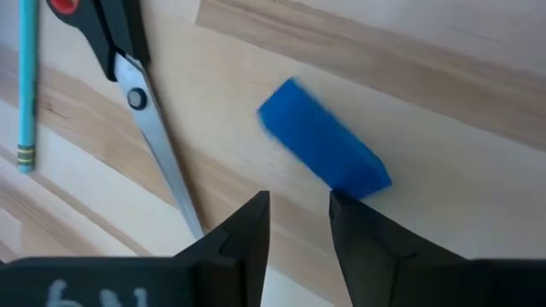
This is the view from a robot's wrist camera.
Q1. To correct an aim that landed on the scissors when the blue eraser was the target, which way in the image should it move, right or left?
A1. right

Q2. Trimming the image upward from its lower edge, which of the scissors or the blue eraser is the last to be trimmed off?
A2. the scissors

Q3. In the image, which direction should the scissors be nudged to increase its distance from the blue eraser, left or right?
A3. left

Q4. Cropping in from just one edge, from which edge, bottom or top, would the blue eraser survive longer than the scissors?
A4. top

